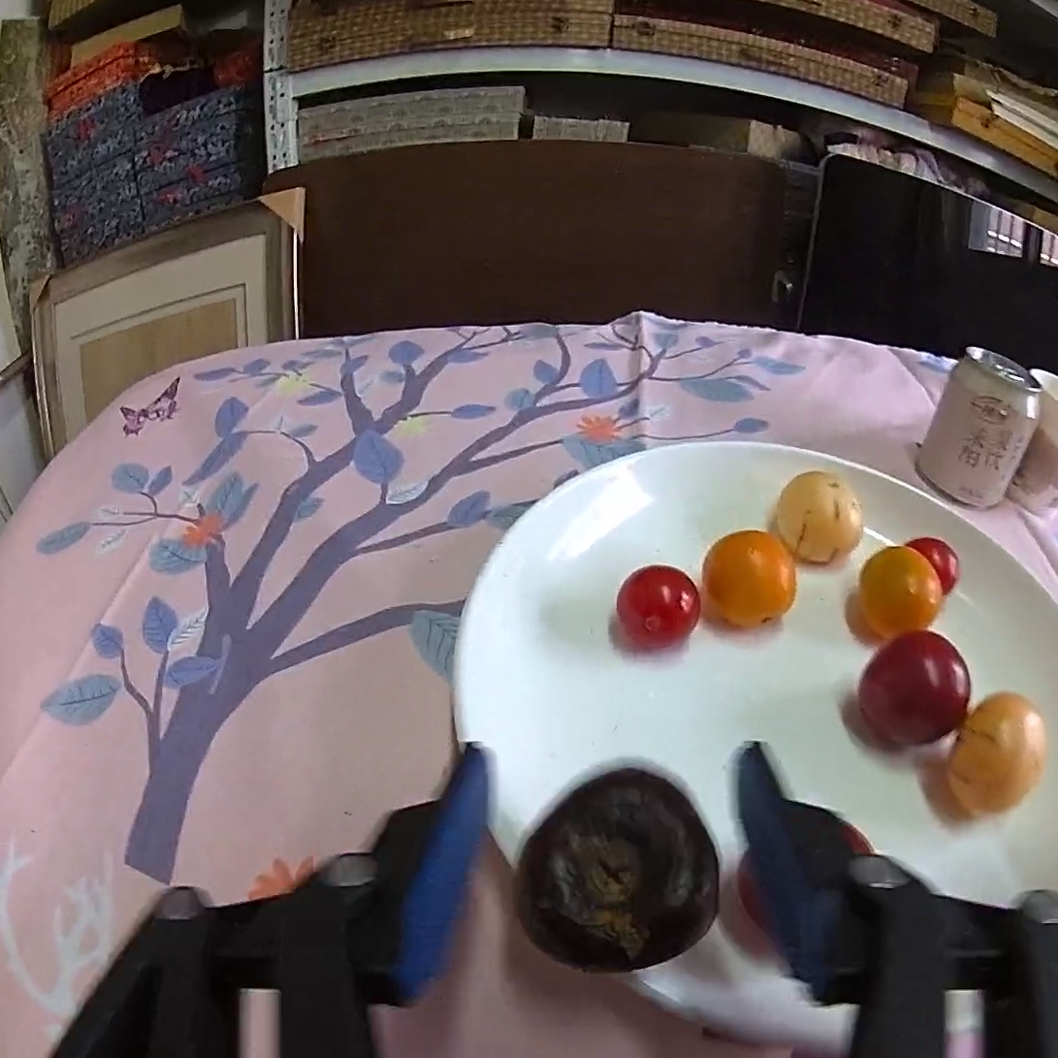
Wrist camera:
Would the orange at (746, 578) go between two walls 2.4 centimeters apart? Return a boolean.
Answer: false
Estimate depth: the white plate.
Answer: about 19.7 centimeters
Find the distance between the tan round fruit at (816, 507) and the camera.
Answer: about 24.5 centimeters
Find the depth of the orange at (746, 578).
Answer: about 21.4 centimeters
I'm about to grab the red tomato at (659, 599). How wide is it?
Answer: about 2.9 centimeters
